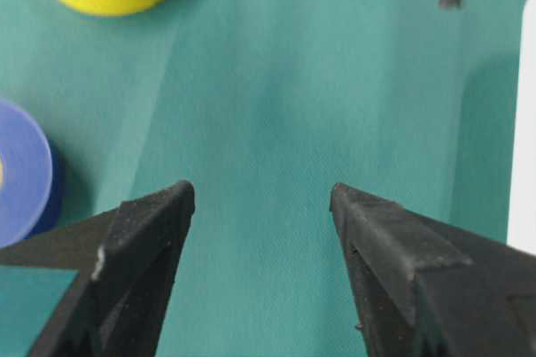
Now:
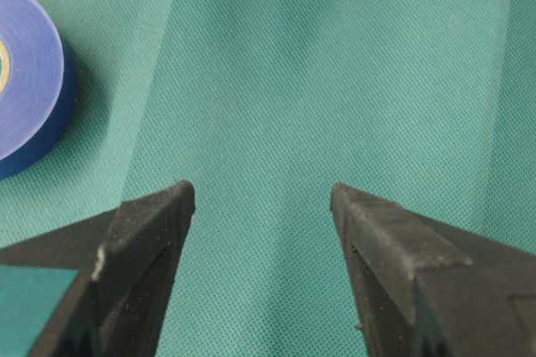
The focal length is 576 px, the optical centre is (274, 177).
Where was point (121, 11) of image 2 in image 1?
[106, 119]
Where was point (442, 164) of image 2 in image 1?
hidden
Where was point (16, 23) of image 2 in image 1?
[11, 135]
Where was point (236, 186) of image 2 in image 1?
[206, 277]
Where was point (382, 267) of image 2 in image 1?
on the gripper
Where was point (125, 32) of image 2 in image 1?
[109, 138]
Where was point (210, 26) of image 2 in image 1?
[185, 132]
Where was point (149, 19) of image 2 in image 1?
[130, 127]
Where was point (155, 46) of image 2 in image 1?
[135, 151]
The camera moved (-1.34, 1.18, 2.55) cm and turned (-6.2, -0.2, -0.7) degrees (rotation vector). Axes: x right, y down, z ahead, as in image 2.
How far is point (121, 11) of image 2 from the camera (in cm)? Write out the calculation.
In image 1: (106, 119)
Lens distortion: small
With the camera's turn undone = (106, 119) rotated by (6.2, 0.2, 0.7) degrees = (106, 53)
Parallax in y = 53 − 11 = 42 px
Pixels from centre = 53 − 177 = -124 px
Depth = (focal length × move down − pixels from centre × move ahead) ÷ parallax = (576 × 1.18 − (-124) × 2.55) ÷ 42 = (679.68 − (-316.2)) ÷ 42 = 995.88 ÷ 42 = 23.7 cm
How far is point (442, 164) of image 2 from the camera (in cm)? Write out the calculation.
In image 1: hidden, so can't triangulate
Estimated depth ≈ 22.3 cm
